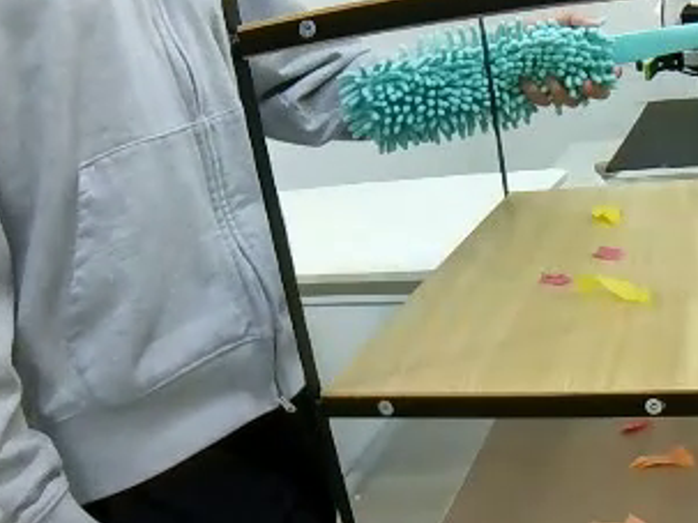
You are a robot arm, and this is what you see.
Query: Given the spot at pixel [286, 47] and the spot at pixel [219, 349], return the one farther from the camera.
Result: Measured from the camera, the farther of the spot at pixel [286, 47] and the spot at pixel [219, 349] is the spot at pixel [219, 349].
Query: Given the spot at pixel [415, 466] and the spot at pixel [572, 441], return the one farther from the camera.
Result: Measured from the camera, the farther of the spot at pixel [415, 466] and the spot at pixel [572, 441] is the spot at pixel [415, 466].
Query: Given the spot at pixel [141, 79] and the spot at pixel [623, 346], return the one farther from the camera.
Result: Measured from the camera, the farther of the spot at pixel [141, 79] and the spot at pixel [623, 346] is the spot at pixel [141, 79].
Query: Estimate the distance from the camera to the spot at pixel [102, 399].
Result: The estimated depth of the spot at pixel [102, 399] from the camera is 60 cm.
